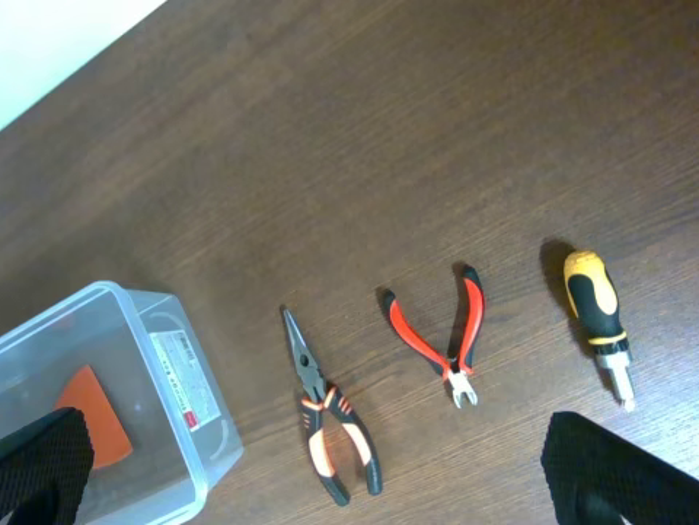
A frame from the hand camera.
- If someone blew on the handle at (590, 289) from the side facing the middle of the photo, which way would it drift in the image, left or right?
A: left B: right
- B
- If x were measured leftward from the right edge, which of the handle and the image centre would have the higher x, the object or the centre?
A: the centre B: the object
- A
